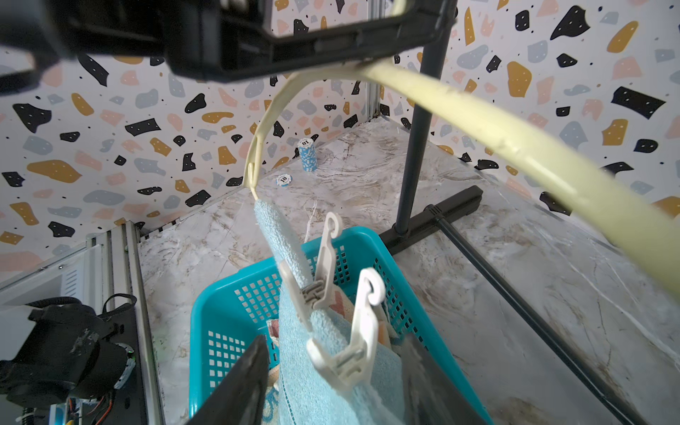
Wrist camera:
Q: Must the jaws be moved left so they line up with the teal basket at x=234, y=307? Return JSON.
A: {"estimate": true}
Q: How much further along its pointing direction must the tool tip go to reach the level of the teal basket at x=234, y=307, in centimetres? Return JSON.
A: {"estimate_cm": 18}
